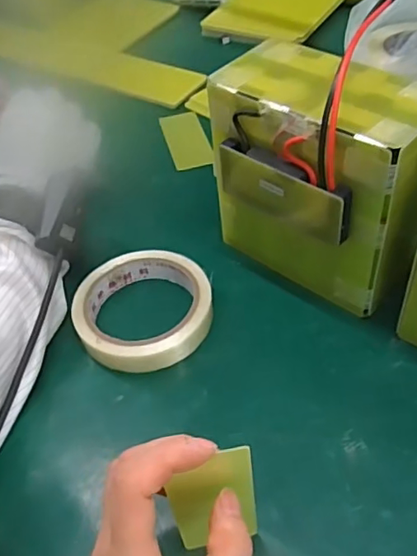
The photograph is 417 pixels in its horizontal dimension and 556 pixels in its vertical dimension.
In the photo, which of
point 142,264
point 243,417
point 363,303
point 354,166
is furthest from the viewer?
point 142,264

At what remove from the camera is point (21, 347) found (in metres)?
0.370

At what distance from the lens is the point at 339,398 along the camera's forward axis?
351mm

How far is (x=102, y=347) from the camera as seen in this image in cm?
37.8

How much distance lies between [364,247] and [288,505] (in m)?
0.162

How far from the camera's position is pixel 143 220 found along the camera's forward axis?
485 mm

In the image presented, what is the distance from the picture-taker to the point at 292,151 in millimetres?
334

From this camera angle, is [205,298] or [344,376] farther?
[205,298]

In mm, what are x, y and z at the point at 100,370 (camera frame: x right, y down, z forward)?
(-75, 64, 383)

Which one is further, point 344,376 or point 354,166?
point 344,376

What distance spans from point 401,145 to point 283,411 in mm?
175

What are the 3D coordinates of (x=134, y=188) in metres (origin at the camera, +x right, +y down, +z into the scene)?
(-0.068, -0.083, 0.517)

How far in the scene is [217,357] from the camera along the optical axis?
0.382 m

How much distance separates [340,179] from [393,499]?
187 millimetres

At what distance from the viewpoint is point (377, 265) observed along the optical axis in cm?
35.1

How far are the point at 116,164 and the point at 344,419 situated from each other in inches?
13.09

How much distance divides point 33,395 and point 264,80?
0.256m

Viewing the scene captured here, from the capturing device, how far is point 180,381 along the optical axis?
371 millimetres

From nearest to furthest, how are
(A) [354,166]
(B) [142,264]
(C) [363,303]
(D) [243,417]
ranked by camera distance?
(A) [354,166] → (D) [243,417] → (C) [363,303] → (B) [142,264]

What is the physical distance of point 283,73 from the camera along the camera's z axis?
13.74 inches

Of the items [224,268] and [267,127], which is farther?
[224,268]

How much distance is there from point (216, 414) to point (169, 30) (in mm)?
567

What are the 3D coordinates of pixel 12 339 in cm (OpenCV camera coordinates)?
(-12.8, 4.1, 36.4)
